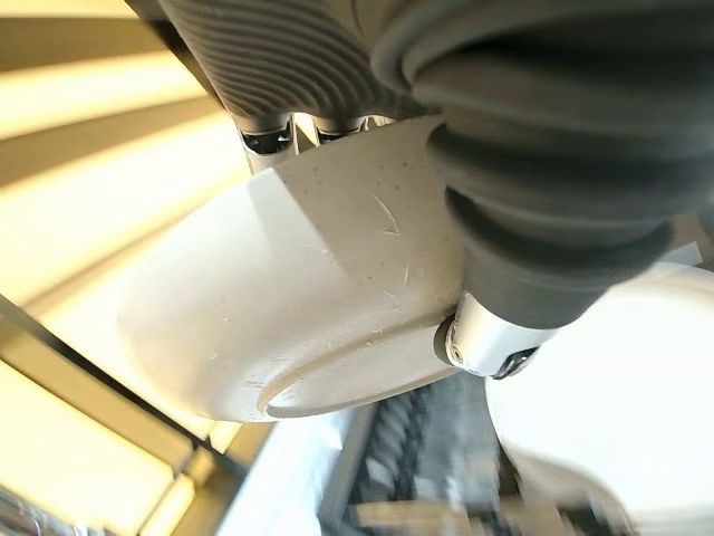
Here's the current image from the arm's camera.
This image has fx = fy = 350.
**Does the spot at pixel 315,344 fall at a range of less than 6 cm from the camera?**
no

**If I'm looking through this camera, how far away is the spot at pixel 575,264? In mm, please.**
55 mm, roughly.

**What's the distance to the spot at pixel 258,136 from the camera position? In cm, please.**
12.2 cm.

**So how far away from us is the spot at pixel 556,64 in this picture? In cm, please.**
Depth: 4.0 cm.

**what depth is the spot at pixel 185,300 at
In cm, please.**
Somewhere near 9.1 cm.

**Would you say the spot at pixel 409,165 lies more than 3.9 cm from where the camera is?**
yes

